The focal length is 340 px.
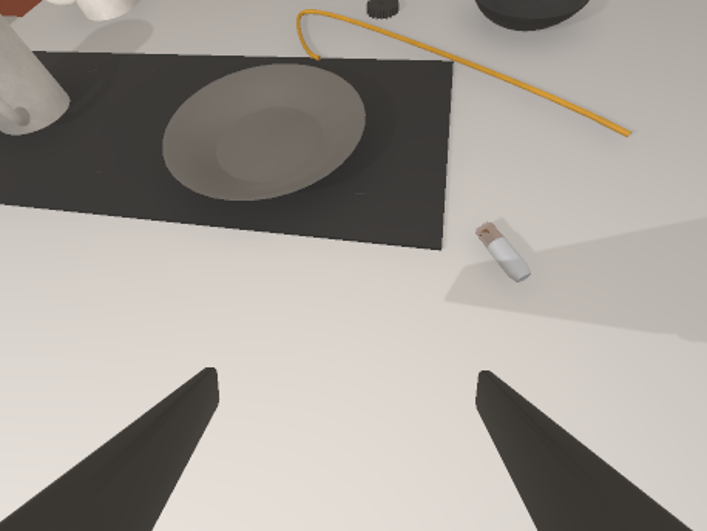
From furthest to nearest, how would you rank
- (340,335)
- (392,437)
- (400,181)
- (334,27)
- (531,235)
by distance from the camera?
(334,27), (400,181), (531,235), (340,335), (392,437)

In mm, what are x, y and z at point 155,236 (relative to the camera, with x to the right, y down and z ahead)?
(-158, -22, 273)

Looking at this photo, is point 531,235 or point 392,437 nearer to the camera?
point 392,437

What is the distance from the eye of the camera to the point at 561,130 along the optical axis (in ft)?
0.997

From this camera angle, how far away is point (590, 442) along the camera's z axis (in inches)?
7.14

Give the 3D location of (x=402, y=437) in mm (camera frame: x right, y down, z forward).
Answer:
(27, 96, 188)

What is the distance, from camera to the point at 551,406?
0.191 metres

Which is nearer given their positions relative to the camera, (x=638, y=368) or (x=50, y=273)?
(x=638, y=368)

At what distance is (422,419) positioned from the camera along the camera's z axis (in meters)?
0.192

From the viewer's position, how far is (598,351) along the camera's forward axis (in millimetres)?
206

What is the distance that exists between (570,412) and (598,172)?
19.2 centimetres

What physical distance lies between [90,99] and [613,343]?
20.40 inches

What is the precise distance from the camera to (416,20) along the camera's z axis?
41.3cm

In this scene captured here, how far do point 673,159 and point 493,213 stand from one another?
155 millimetres

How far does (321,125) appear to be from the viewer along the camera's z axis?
31.7 centimetres

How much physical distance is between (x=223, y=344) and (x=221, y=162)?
16.4 centimetres

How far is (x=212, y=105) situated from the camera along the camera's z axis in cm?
32.6
